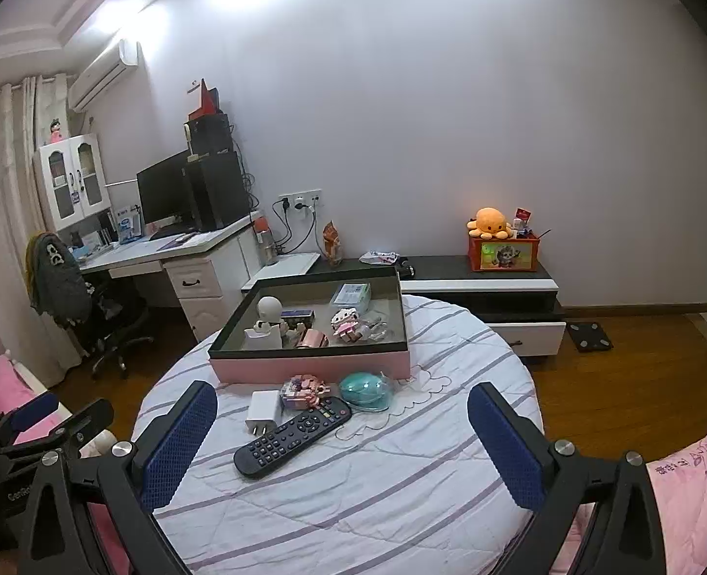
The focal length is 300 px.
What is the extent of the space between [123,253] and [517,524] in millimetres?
2082

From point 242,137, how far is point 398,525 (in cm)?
173.8

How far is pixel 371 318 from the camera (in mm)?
513

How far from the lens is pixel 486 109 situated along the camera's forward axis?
1.155m

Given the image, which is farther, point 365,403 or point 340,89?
point 340,89

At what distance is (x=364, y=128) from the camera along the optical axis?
1320mm

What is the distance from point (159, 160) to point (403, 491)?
7.128ft

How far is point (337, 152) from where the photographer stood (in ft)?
4.593

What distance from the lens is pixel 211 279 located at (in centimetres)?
123.3

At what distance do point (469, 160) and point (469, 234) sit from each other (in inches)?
14.76

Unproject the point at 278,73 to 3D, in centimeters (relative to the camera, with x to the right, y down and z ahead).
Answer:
(-37.1, -112.0, 123.9)

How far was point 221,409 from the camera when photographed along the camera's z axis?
360 mm

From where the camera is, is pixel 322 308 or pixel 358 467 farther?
pixel 322 308

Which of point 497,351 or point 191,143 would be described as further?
point 191,143

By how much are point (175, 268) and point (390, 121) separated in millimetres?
1231

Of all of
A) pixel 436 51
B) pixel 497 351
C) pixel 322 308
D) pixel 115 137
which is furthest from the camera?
pixel 115 137

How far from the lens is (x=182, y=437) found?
75mm

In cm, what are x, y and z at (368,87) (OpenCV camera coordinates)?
(8.1, -96.4, 122.2)

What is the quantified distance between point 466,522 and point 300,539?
0.492 ft

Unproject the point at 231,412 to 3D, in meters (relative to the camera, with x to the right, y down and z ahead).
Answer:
(-0.162, 0.166, 0.353)

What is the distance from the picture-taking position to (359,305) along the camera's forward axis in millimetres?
502

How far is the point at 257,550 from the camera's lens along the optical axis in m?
0.184

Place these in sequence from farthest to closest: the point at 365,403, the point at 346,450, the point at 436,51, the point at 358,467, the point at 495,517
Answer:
the point at 436,51 > the point at 365,403 > the point at 346,450 > the point at 358,467 > the point at 495,517
